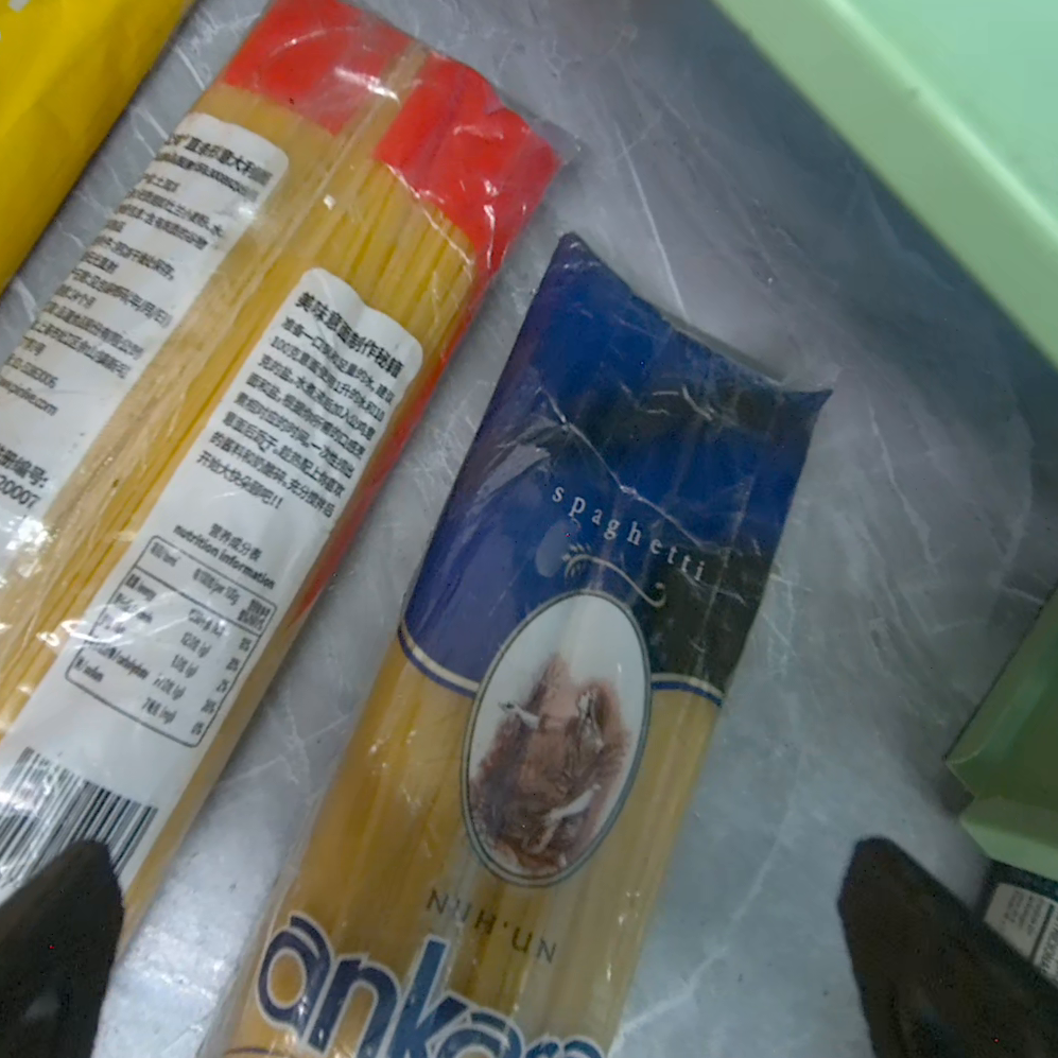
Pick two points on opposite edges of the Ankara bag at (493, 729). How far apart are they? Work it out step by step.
True size ≈ 7.4 cm
Endpoints: (376, 677), (684, 814)
Size in the image = √((684 − 376)² + (814 − 677)²) = 337 px
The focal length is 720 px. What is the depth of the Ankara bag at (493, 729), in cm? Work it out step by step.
Depth = focal length × true size / size in the image = 720 × 7.4 / 337 = 15.8 cm
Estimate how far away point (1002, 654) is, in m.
0.203
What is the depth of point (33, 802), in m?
0.130
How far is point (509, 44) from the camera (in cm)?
21.5
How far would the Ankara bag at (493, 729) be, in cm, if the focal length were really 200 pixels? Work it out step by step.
Depth = focal length × true size / size in the image = 200 × 7.4 / 337 = 4.4 cm
